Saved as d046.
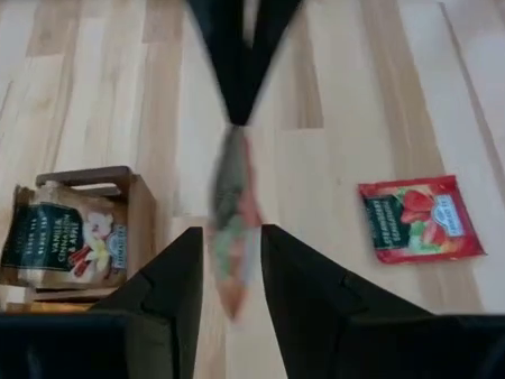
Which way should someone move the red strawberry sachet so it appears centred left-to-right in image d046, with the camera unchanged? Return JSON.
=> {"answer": "left"}
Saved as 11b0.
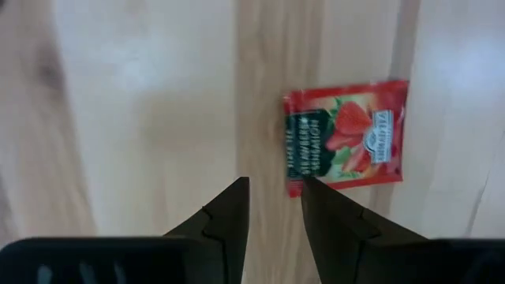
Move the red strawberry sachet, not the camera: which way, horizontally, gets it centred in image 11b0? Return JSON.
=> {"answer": "left"}
